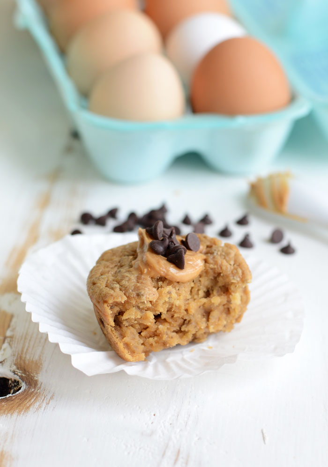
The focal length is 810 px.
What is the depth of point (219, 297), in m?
0.293
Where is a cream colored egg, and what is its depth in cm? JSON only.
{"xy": [139, 90], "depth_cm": 39.0}
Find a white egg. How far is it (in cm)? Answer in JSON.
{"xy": [199, 40], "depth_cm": 42.9}
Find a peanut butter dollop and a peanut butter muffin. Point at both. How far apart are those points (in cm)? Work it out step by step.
Peanut butter dollop: pixel (163, 265), depth ≈ 28.3 cm
Peanut butter muffin: pixel (167, 291), depth ≈ 28.3 cm
Offset across the image ≈ 0.9 cm
Depth offset = 28.3 - 28.3 = 0.0 cm
Total distance = sqrt(offset across the image^2 + depth offset^2) = sqrt(0.9^2 + 0.0^2) = 0.9 cm
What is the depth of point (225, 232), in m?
0.370
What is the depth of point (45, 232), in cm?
37.4
